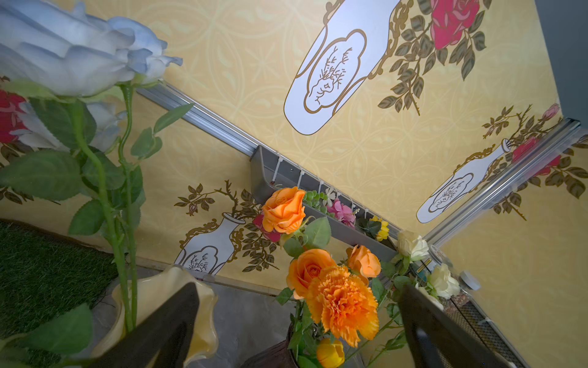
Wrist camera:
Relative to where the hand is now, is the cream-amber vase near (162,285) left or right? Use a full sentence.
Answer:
In the photo, the cream-amber vase near (162,285) is found to the left of the gripper.
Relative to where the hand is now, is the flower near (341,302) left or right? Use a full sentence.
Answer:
In the photo, the flower near (341,302) is found to the right of the gripper.
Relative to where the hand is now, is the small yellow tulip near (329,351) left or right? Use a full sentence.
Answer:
In the photo, the small yellow tulip near (329,351) is found to the right of the gripper.
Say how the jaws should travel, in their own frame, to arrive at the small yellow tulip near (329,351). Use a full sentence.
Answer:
Shift 4.7 cm to the right, 24.0 cm down and 9.0 cm forward.
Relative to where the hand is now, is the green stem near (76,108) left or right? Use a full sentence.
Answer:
In the photo, the green stem near (76,108) is found to the left of the gripper.
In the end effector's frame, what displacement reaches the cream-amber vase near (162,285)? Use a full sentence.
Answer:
The gripper should go 20.3 cm to the left, 19.0 cm down and 14.8 cm forward.
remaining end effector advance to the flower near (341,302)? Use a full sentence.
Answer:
Projected onto the approach axis, the distance from the fingertips to the flower near (341,302) comes to 7.4 cm.
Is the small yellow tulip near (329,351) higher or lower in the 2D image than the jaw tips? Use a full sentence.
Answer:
The small yellow tulip near (329,351) is lower in the 2D image.
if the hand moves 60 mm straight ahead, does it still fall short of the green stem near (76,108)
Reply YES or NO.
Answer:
YES
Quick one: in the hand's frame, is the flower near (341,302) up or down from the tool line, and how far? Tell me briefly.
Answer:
The gripper should go 11.6 cm down.
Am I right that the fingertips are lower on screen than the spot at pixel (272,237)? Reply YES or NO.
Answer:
YES.
